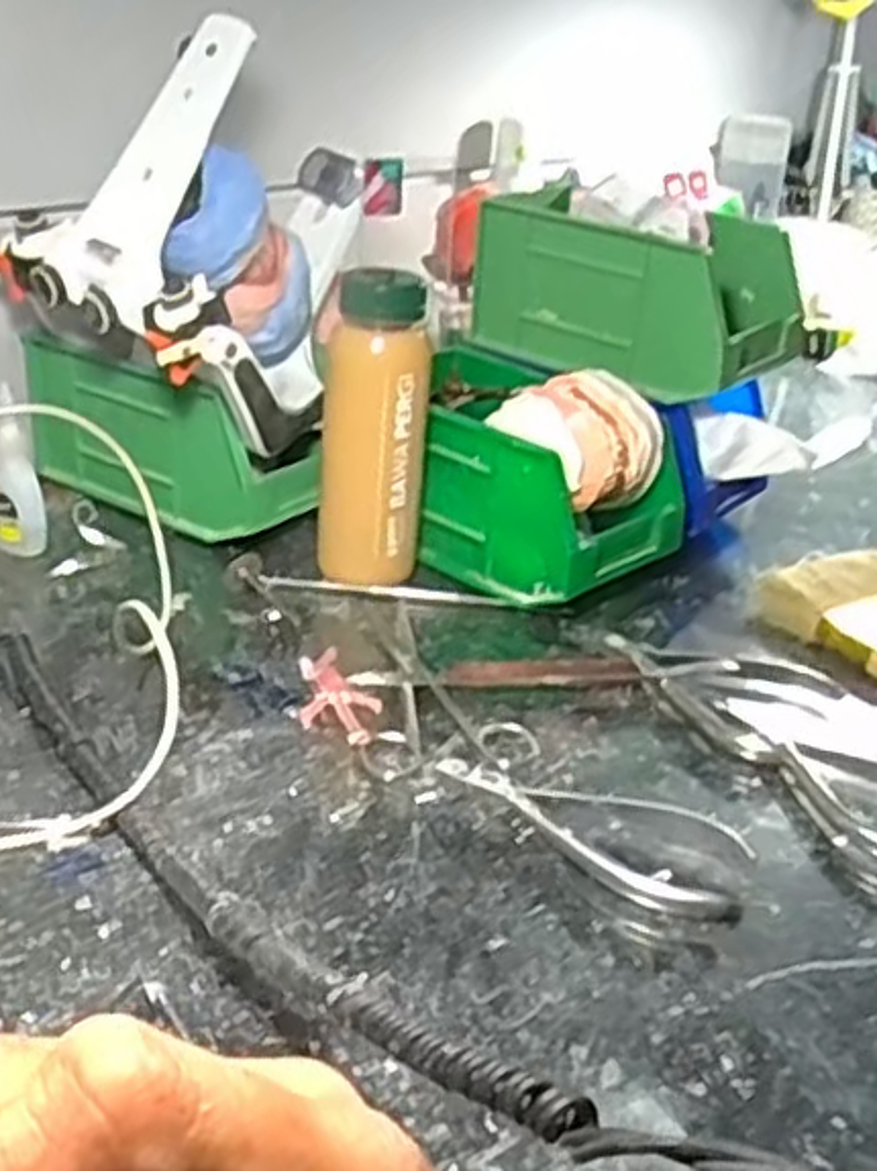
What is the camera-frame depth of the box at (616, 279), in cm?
71.2
